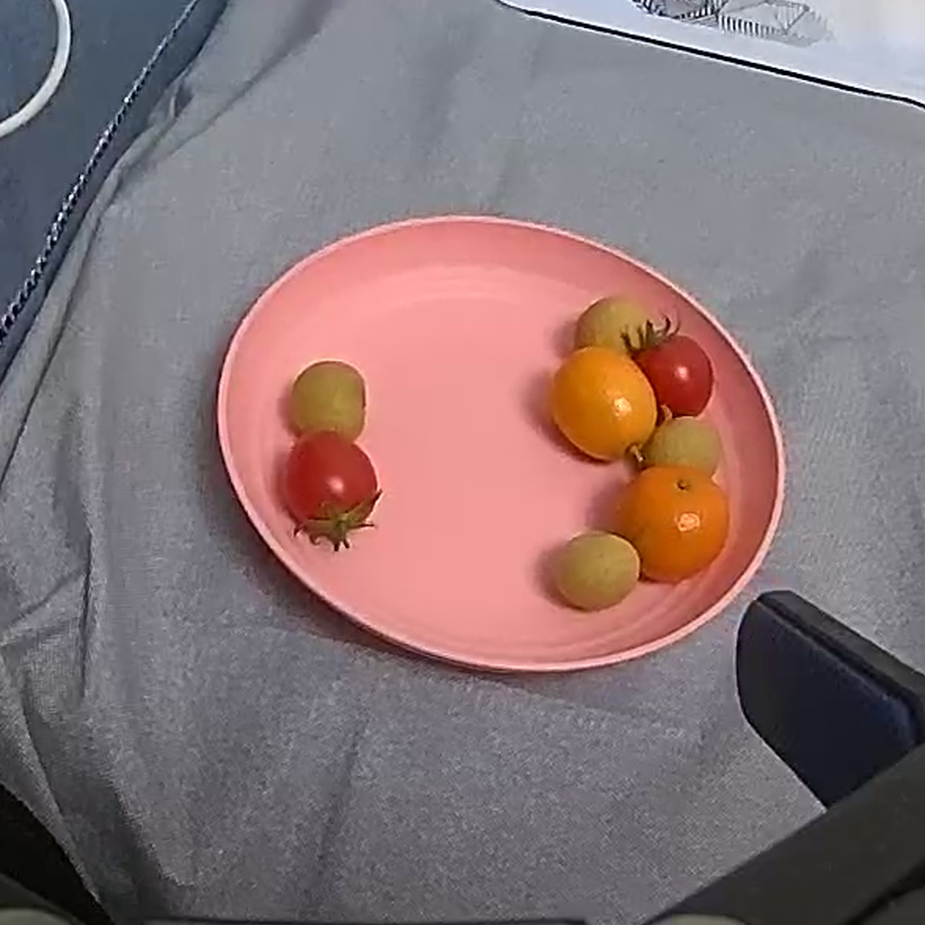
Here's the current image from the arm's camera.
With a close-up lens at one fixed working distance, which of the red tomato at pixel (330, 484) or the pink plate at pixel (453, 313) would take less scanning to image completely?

The red tomato

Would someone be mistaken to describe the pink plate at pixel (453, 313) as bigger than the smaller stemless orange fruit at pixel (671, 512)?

No

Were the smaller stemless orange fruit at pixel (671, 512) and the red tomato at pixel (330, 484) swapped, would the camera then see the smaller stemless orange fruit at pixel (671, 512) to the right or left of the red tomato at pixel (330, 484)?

Left

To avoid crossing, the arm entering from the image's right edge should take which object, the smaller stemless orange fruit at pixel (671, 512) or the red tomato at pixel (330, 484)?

The smaller stemless orange fruit

